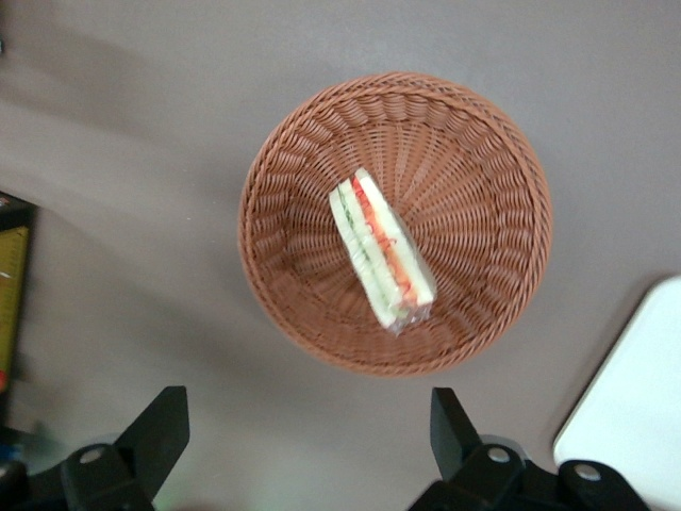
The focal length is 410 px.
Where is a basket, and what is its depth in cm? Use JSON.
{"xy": [299, 160], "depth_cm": 41.4}
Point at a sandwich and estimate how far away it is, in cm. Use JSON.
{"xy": [381, 252], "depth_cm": 35.5}
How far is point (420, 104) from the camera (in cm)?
37.0
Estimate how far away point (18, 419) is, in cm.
56.3
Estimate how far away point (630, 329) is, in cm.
44.9
